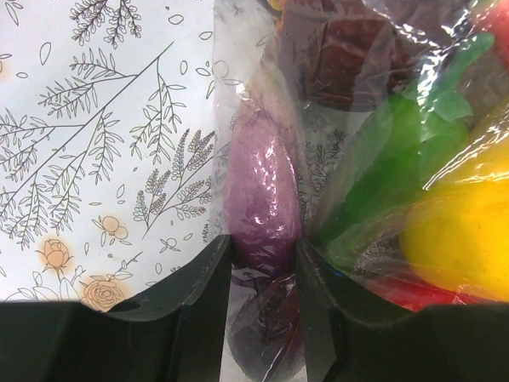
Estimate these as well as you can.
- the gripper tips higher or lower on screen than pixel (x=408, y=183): Lower.
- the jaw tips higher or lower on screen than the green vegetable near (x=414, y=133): Lower.
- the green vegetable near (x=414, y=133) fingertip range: 7.8 centimeters.
